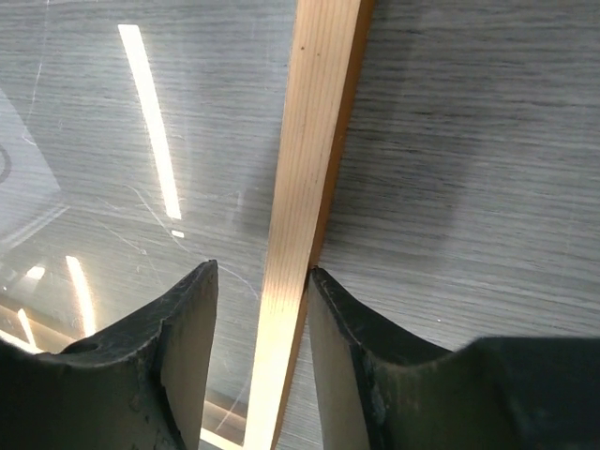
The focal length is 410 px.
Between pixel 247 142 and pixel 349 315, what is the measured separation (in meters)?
0.08

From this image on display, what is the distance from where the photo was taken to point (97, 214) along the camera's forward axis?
19.2 cm

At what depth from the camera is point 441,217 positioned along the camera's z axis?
13.7 centimetres

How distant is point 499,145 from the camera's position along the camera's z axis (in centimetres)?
12.0

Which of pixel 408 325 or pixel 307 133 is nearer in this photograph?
pixel 307 133

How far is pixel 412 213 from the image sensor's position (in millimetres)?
139

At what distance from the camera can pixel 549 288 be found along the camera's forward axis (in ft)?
0.45

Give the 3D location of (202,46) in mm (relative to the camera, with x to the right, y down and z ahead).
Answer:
(-32, -59, 131)

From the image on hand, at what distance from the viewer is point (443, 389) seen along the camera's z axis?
1.64 inches

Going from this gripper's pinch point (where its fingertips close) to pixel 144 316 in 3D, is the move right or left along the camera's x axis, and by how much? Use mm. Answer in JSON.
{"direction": "left", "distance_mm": 20}

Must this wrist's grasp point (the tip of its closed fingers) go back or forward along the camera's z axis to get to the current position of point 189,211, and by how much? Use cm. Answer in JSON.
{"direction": "forward", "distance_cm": 2.3}

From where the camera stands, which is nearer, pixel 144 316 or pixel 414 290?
pixel 144 316

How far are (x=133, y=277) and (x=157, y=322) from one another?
135 millimetres

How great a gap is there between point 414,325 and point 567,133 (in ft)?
0.28

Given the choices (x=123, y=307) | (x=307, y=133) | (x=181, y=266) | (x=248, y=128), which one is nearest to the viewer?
(x=307, y=133)

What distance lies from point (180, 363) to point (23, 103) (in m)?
0.15

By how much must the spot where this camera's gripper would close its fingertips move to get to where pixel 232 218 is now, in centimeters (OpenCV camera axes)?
(-1.3, -2.0, 1.7)

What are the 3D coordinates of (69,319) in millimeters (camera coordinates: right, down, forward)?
(-152, 62, 255)

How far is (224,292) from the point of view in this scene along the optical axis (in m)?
0.19

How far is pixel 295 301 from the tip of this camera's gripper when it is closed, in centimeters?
1.8

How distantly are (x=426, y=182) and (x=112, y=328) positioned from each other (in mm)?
100

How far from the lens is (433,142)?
0.410 ft

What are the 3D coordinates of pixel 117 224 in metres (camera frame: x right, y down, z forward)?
(-0.089, 0.000, 0.191)

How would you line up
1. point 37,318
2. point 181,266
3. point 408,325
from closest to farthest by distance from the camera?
point 408,325
point 181,266
point 37,318

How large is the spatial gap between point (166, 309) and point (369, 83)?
86 mm

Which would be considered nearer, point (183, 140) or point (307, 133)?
point (307, 133)

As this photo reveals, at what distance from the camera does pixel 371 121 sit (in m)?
0.13
